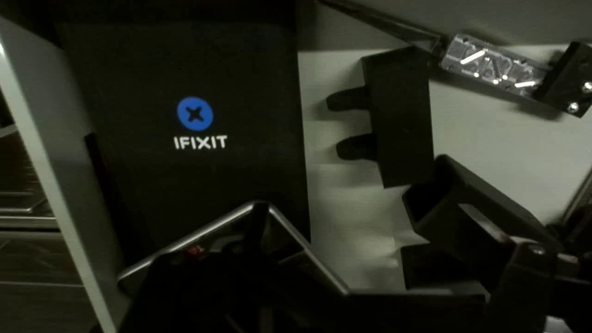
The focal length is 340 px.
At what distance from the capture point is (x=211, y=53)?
0.181 m

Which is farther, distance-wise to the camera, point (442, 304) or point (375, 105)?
point (375, 105)

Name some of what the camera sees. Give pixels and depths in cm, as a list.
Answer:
- black IFIXIT case [194, 185]: 22.5 cm

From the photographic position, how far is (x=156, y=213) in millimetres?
239

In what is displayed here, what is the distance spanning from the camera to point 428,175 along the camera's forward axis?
202 mm

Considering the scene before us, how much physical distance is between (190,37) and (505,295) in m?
0.174

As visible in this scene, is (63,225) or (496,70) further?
(63,225)

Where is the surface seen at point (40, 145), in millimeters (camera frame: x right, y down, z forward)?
(-148, -13, 196)

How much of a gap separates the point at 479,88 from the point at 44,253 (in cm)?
48.9

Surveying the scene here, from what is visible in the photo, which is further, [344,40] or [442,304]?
[344,40]

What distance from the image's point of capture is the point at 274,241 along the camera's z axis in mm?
234

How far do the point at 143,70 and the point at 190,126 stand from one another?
0.039 m

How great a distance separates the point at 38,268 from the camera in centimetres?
39.3

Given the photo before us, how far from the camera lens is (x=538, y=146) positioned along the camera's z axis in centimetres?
22.5

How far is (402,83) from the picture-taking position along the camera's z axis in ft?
0.588

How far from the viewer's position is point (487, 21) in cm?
19.4

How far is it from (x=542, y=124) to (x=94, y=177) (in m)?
0.301

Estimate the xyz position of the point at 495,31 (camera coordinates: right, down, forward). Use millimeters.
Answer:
(114, -79, 196)
